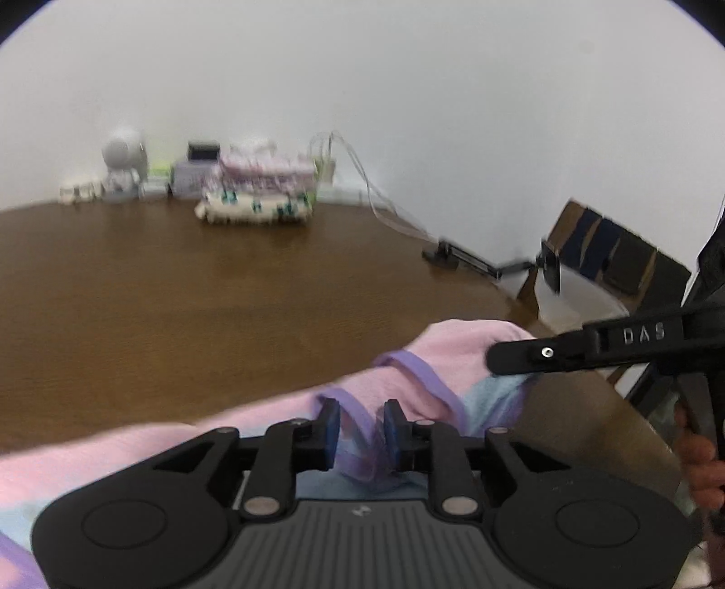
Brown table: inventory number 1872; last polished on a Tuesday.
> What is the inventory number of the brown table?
The brown table's inventory number is 1872.
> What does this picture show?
It shows a black gripper in front of a crumpled pastel cloth on a brown table, with a hand and another black device at the right.
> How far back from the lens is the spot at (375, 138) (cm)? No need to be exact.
65
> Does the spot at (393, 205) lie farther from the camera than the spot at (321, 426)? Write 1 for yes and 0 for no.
1
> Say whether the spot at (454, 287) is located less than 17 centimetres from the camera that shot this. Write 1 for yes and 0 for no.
0
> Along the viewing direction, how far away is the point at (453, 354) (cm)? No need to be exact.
17
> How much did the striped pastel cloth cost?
The photo can't show what the cloth cost.
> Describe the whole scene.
A pastel cloth with pink, blue and purple areas lies bunched along the near side of a brown table, with a black gripper in front of it. Folded fabric and several small items sit at the far end of the table near a pale wall. On the right, a hand is next to a black device, and a chair with a striped back stands beyond the table.
